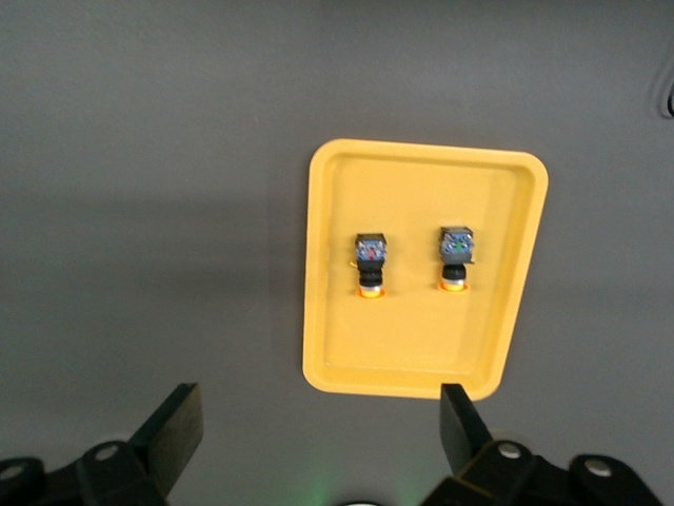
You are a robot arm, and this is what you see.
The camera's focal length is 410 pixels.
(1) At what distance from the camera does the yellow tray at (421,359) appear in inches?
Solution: Approximately 22.3 in.
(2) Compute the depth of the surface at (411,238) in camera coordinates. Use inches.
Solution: Approximately 19.8 in.
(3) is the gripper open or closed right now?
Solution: it's open
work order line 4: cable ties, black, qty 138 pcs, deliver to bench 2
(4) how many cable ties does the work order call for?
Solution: it calls for 138 pcs of cable ties.
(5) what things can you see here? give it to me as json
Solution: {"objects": ["yellow tray", "two small parts with dark bodies and orange and white ends", "two black gripper fingers", "grey surface"]}
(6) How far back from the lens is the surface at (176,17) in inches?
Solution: Approximately 16.8 in.
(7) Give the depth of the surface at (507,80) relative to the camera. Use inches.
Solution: Approximately 17.3 in.
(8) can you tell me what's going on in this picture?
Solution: a robot gripper's black fingers are spread apart near a yellow tray on a grey surface, with two small dark parts with orange and white ends lying in the tray.
